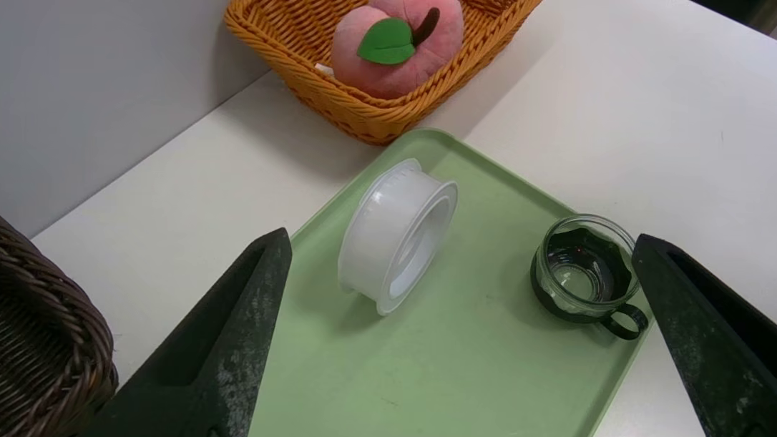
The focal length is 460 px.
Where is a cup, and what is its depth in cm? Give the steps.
Pixel: (583, 276)
Edges: (580, 322), (612, 222)
Size in the image = √((612 − 580)² + (322 − 222)²) = 105 px
Actual size ≈ 8.2 cm
Depth = focal length × actual size / size in the image = 460 × 8.2 / 105 = 35.9 cm
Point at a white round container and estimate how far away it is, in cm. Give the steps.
Pixel: (401, 219)
Edges: (360, 292), (428, 175)
Size in the image = √((428 − 360)² + (292 − 175)²) = 135 px
Actual size ≈ 8.9 cm
Depth = focal length × actual size / size in the image = 460 × 8.9 / 135 = 30.3 cm
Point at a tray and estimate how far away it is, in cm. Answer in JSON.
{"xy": [433, 405], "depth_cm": 32.6}
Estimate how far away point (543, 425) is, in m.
0.32
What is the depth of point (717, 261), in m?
0.40
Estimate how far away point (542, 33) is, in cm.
53.5
